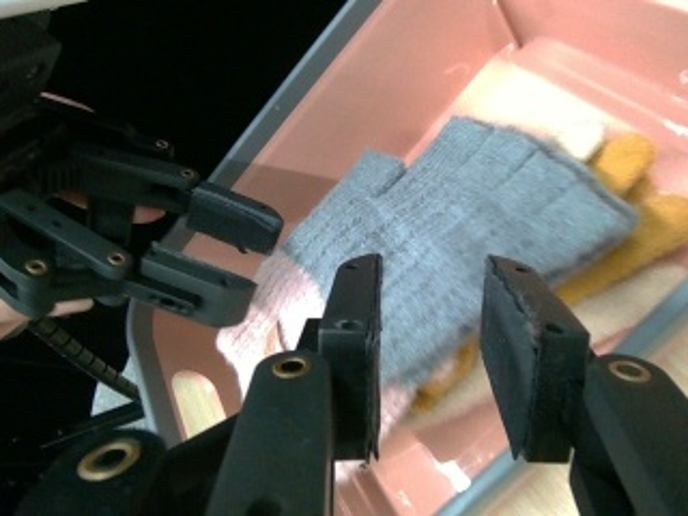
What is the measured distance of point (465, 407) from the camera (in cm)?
18.6

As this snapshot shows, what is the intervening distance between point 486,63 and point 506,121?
0.139ft

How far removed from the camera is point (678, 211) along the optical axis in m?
0.158

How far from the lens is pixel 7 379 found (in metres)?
1.142

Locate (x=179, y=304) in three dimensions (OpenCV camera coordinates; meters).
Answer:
(-0.060, 0.017, 0.177)

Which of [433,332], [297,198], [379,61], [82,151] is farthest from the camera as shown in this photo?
[297,198]

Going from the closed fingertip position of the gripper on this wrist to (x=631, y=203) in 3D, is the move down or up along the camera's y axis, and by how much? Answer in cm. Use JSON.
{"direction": "up", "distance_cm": 2.8}

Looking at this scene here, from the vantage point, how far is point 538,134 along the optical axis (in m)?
0.232

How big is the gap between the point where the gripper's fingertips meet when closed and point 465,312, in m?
0.043

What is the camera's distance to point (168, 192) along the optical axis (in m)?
0.217

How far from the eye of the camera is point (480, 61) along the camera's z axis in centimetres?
26.1

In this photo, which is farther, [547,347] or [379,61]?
[379,61]

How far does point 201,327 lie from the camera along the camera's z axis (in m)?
0.267

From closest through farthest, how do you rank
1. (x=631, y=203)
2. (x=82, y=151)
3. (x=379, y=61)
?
(x=631, y=203) → (x=82, y=151) → (x=379, y=61)

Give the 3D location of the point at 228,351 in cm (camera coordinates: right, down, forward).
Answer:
(-4.8, 4.0, 20.4)

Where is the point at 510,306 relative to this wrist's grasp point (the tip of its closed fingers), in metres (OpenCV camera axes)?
(0.012, 0.003, -0.026)

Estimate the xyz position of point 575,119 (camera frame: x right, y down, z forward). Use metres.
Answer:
(0.115, -0.069, 0.222)

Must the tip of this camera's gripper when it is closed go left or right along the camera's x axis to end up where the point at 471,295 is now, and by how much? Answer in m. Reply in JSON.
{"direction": "right", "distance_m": 0.022}

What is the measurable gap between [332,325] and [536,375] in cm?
3.3

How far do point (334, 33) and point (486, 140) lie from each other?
0.299 feet

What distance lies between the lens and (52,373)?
3.990ft

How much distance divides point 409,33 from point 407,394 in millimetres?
177

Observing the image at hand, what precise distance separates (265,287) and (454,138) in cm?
10.4

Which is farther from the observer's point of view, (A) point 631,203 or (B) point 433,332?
(A) point 631,203

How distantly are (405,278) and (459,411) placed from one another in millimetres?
64

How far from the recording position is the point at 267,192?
0.257m
